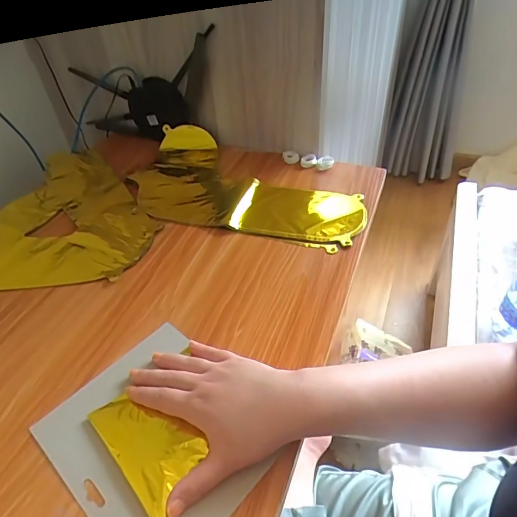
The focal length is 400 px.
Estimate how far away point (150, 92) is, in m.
0.71
